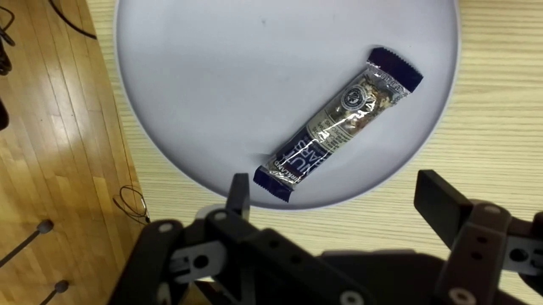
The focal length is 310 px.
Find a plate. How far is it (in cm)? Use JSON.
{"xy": [203, 97], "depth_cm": 27.3}
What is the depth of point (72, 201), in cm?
142.9
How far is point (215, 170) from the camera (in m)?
0.31
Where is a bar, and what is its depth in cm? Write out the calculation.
Location: (326, 130)
Endpoints: (272, 194), (403, 60)
Size in the image = sqrt((403 - 272)**2 + (194 - 60)**2) = 187 px
Actual size ~ 16.0 cm
Depth = focal length * actual size / size in the image = 310 * 16.0 / 187 = 26.5 cm
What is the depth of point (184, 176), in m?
0.33
